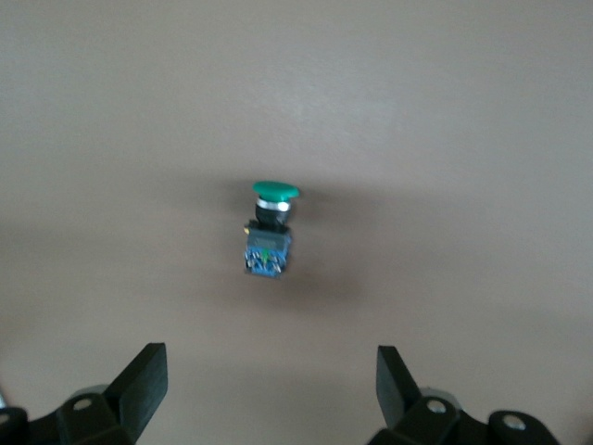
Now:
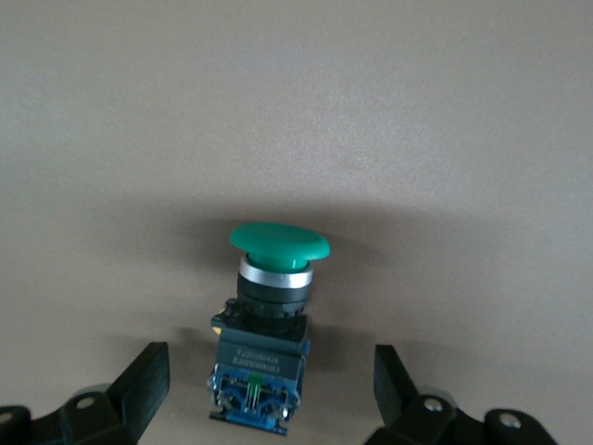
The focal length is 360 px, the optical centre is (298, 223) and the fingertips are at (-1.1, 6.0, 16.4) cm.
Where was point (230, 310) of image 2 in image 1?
[252, 223]
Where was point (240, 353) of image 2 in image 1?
[257, 240]
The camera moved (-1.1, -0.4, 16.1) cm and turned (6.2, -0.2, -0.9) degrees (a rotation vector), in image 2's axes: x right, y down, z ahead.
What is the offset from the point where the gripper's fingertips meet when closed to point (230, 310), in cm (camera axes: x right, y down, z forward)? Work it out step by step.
Same point in image 1: (252, 223)
Lens distortion: small
Without the rotation = (252, 223) rotated by (-6.2, 0.2, 0.9) degrees = (253, 261)
Parallax in y = 261 - 310 = -49 px
Pixels from centre = 261 - 223 = 38 px
Depth = (focal length * move down - pixels from centre * move ahead) / parallax = (360 * (-0.4) - 38 * 16.1) / (-49) = (-144 - 611.8) / (-49) = -755.8 / (-49) = 15.4 cm
Right of the camera = (x - centre x) * depth / focal length = (230 - 298) * 15.4 / 360 = -2.9 cm
Down from the camera = (y - centre y) * depth / focal length = (310 - 223) * 15.4 / 360 = 3.7 cm
Offset = (right, down, depth) - fingertips = (-2.9, 3.7, 15.4) - (-1.1, 6.0, 16.4) = (-1.8, -2.3, -1.0) cm
Between the fingers? no
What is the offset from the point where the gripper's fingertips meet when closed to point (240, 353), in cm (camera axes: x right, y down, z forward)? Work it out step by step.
Same point in image 1: (257, 240)
Lens distortion: small
Without the rotation = (257, 240) rotated by (-6.2, 0.2, 0.9) degrees = (257, 279)
Parallax in y = 279 - 353 = -74 px
Pixels from centre = 279 - 223 = 56 px
Depth = (focal length * move down - pixels from centre * move ahead) / parallax = (360 * (-0.4) - 56 * 16.1) / (-74) = (-144 - 901.6) / (-74) = -1045.6 / (-74) = 14.1 cm
Right of the camera = (x - centre x) * depth / focal length = (240 - 298) * 14.1 / 360 = -2.3 cm
Down from the camera = (y - centre y) * depth / focal length = (353 - 223) * 14.1 / 360 = 5.1 cm
Offset = (right, down, depth) - fingertips = (-2.3, 5.1, 14.1) - (-1.1, 6.0, 16.4) = (-1.2, -0.9, -2.3) cm
Between the fingers? maybe
